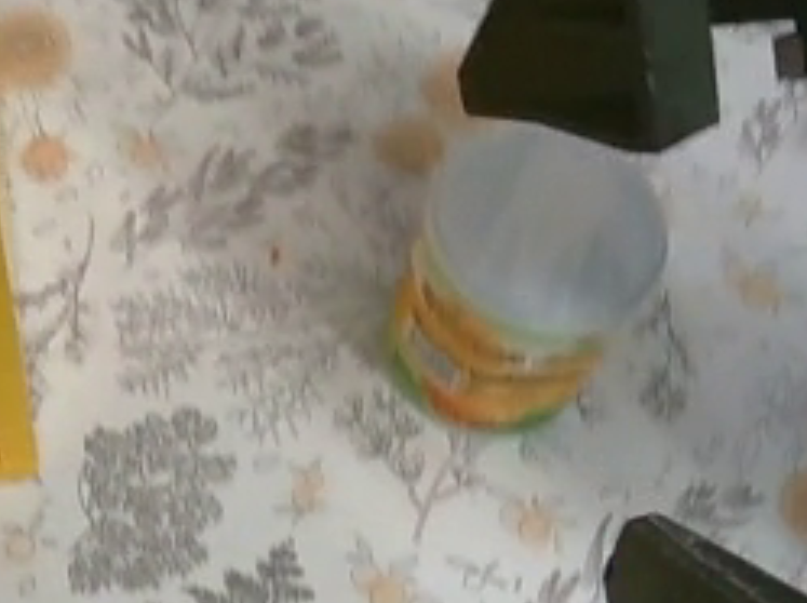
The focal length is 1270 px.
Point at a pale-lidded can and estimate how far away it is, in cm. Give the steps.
Pixel: (539, 254)
Edge pixels: (411, 247), (635, 316)
Apparent size = sqrt((635 - 411)^2 + (316 - 247)^2) = 234 px
True size: about 7.0 cm
Depth = focal length * true size / apparent size = 1270 * 7.0 / 234 = 38.0 cm
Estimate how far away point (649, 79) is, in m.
0.24
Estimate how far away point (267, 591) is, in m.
0.42
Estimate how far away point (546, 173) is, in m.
0.39
